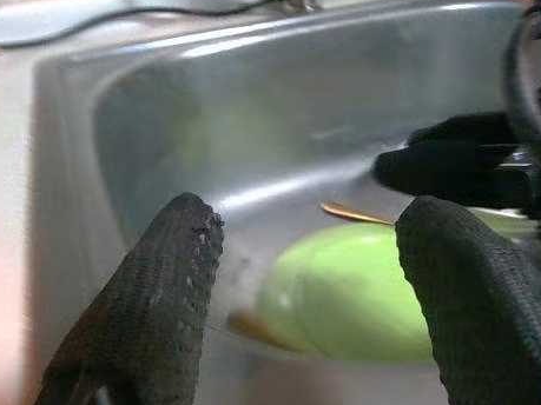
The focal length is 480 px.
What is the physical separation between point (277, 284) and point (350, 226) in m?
0.106

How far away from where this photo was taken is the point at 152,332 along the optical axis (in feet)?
0.210

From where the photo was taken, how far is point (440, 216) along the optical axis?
0.090m

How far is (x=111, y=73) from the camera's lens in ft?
1.250

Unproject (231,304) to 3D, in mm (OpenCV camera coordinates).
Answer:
(-34, 89, 413)

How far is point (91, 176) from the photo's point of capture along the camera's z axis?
252mm

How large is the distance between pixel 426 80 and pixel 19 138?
16.38 inches

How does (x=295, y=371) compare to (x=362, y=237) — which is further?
(x=362, y=237)

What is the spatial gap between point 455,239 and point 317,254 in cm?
35.8

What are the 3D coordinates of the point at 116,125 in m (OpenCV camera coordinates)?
(-0.117, -0.058, 0.356)

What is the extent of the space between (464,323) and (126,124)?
0.338 metres

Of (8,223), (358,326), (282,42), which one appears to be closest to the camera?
(8,223)

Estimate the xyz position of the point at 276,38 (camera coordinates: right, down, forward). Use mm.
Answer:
(5, -155, 446)

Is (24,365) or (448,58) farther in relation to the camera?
(448,58)

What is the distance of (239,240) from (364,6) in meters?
0.275

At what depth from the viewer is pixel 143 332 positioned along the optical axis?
64 mm

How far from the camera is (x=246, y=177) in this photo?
1.601 feet

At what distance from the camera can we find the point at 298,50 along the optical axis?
1.510ft

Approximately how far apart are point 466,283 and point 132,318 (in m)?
0.051

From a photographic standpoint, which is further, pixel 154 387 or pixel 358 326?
pixel 358 326

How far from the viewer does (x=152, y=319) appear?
0.214ft

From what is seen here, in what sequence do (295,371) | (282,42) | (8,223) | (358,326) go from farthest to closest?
(282,42), (358,326), (8,223), (295,371)

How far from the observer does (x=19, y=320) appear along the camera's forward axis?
0.166m
